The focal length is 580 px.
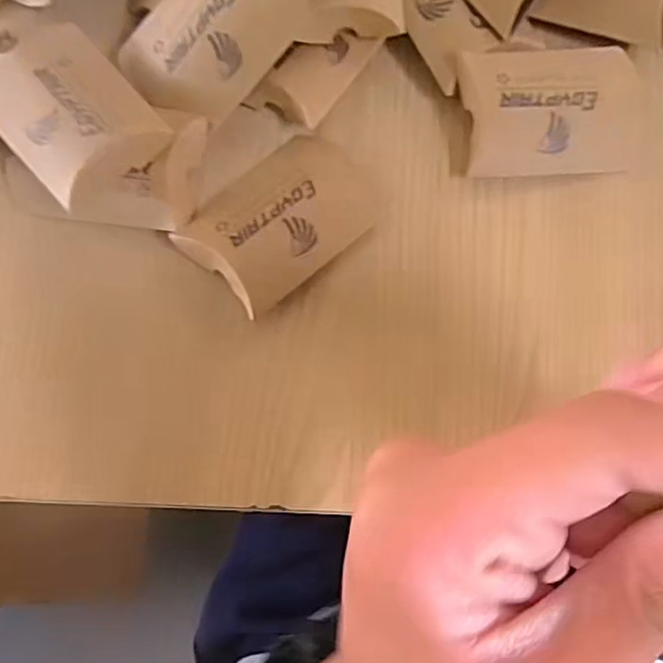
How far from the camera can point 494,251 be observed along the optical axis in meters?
0.279

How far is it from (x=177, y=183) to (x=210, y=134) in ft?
0.094

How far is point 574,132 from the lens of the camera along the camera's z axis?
0.915ft

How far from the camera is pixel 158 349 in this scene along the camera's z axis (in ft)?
0.956

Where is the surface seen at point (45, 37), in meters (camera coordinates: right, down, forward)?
(-0.126, -0.131, 0.324)

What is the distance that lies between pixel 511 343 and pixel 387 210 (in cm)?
8.6

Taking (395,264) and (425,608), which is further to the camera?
(395,264)

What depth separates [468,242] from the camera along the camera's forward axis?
281 millimetres

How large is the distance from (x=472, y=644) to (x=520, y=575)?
0.053ft

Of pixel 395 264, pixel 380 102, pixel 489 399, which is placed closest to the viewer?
pixel 489 399

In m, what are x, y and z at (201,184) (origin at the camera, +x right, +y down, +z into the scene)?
(-0.058, -0.066, 0.307)

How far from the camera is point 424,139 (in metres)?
0.302

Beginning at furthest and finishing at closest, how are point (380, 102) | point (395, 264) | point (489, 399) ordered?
1. point (380, 102)
2. point (395, 264)
3. point (489, 399)

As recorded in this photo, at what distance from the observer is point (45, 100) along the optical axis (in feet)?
0.987

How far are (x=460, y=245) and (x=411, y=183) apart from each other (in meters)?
0.039

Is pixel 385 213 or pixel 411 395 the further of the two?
pixel 385 213

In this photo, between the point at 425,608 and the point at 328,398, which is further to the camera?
the point at 328,398

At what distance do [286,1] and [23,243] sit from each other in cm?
16.2

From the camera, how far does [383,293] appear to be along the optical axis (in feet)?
0.917

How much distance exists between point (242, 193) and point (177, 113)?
1.76 inches

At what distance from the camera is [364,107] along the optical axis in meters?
0.312

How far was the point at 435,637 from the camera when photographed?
0.331ft

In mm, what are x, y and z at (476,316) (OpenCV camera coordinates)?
(69, -7, 270)
